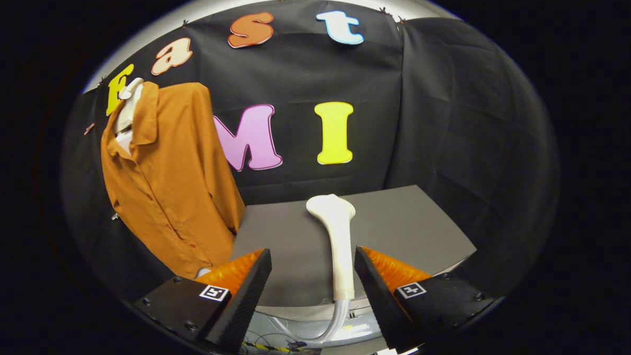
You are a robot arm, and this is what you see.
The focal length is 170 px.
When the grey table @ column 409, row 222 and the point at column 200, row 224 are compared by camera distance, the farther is the grey table @ column 409, row 222.
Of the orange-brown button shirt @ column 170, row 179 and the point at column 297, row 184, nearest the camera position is the orange-brown button shirt @ column 170, row 179.
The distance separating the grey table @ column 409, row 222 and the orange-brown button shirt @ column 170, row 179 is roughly 54.5 cm.
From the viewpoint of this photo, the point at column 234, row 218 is 37.0 cm away.
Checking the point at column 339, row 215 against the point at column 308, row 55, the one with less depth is the point at column 339, row 215.
